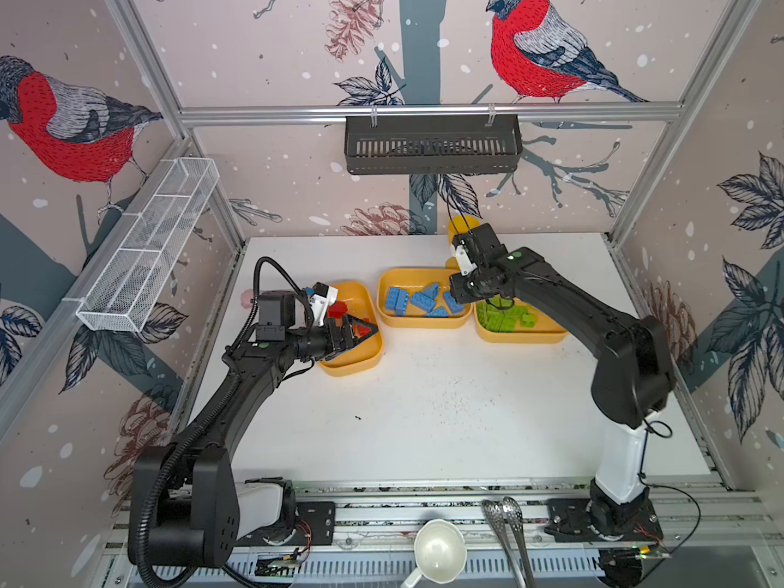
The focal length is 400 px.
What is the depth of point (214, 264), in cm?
120.2
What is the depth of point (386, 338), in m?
1.029
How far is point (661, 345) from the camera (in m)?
0.520
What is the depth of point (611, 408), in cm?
54.0
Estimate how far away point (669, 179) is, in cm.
104.3
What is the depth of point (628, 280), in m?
1.203
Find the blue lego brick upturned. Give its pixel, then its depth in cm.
(397, 297), 106.8 cm
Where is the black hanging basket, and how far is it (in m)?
(491, 143), 0.979 m
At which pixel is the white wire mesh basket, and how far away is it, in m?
(164, 212), 0.872 m
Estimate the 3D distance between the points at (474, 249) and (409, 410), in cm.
40.3
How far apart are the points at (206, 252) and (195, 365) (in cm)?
32.7
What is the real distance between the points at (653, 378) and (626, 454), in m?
0.134
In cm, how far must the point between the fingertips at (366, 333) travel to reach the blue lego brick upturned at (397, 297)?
25.9
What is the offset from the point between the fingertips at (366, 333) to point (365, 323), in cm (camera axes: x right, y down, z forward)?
0.3, -2.7, -5.2
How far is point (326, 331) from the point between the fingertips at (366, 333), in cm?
10.4
